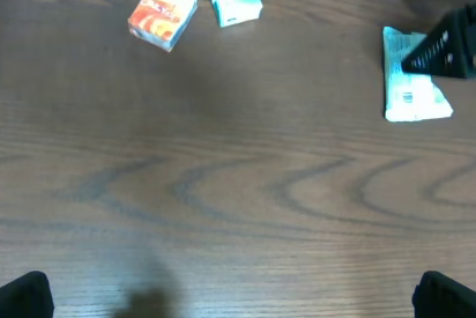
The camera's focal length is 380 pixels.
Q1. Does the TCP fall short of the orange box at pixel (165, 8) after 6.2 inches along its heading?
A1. yes

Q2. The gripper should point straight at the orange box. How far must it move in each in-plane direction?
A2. It needs 2.8 inches left and 1.6 inches up.

